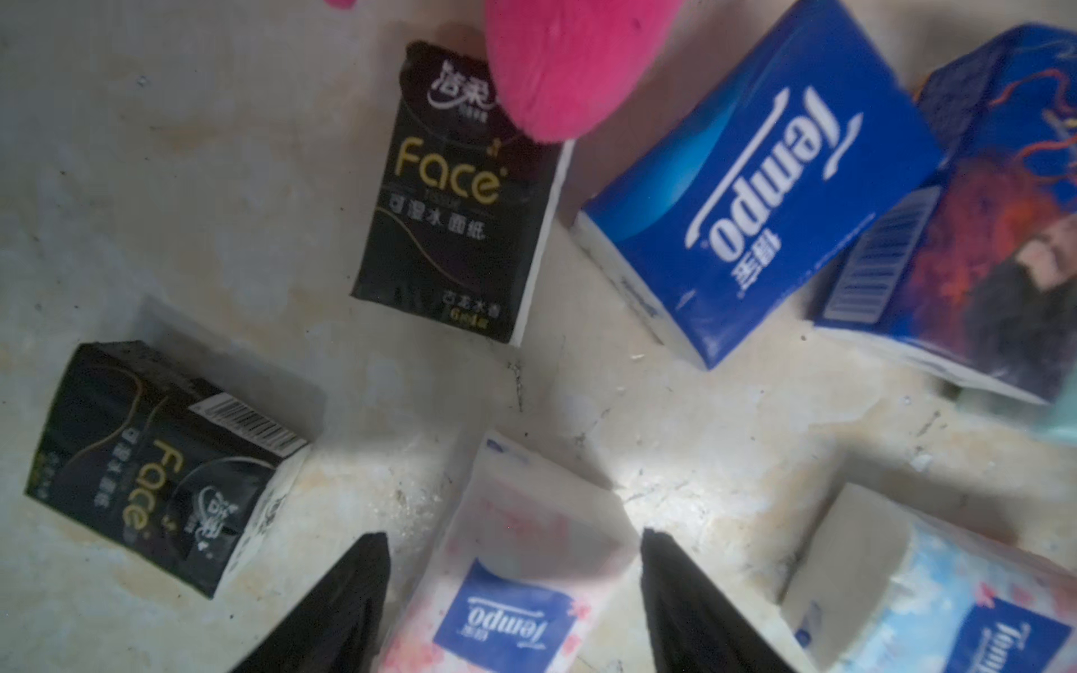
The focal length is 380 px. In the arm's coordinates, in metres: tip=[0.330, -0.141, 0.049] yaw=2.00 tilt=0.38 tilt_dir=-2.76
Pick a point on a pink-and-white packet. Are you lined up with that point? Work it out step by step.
Pink-and-white packet: pixel (512, 584)
Going straight down, the gripper lands at: (522, 538)
Offset right in the picture: about -0.002 m
Offset up in the picture: about -0.012 m
Picture right, in the arm's axes = (cos(yaw), sin(yaw)) = (cos(2.00), sin(2.00)) = (-0.416, 0.909)
Picture up, in the arm's axes = (-sin(yaw), cos(yaw)) = (-0.909, -0.416)
Move = offset right * picture right + offset up * picture up = -0.002 * (-0.416, 0.909) + (-0.012) * (-0.909, -0.416) = (0.012, 0.003) m
Goal = tip + move = (0.330, -0.141) + (0.012, 0.003) = (0.342, -0.138) m
Distance to move = sqrt(0.012^2 + 0.003^2) = 0.012 m
Lined up (within 0.02 m)? 0.012 < 0.02, so yes
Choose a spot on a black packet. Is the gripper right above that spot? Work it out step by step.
Black packet: pixel (461, 203)
Going straight down, the gripper lands at: (522, 538)
Offset right in the picture: about -0.014 m
Offset up in the picture: about 0.082 m
Picture right, in the arm's axes = (cos(yaw), sin(yaw)) = (cos(2.00), sin(2.00)) = (-0.416, 0.909)
Picture up, in the arm's axes = (-sin(yaw), cos(yaw)) = (-0.909, -0.416)
Move = offset right * picture right + offset up * picture up = -0.014 * (-0.416, 0.909) + 0.082 * (-0.909, -0.416) = (-0.069, -0.047) m
Goal = tip + move = (0.330, -0.141) + (-0.069, -0.047) = (0.261, -0.188) m
Distance to move = sqrt((-0.069)^2 + (-0.047)^2) = 0.083 m
Lined up (within 0.02 m)? 0.083 >= 0.02, so no
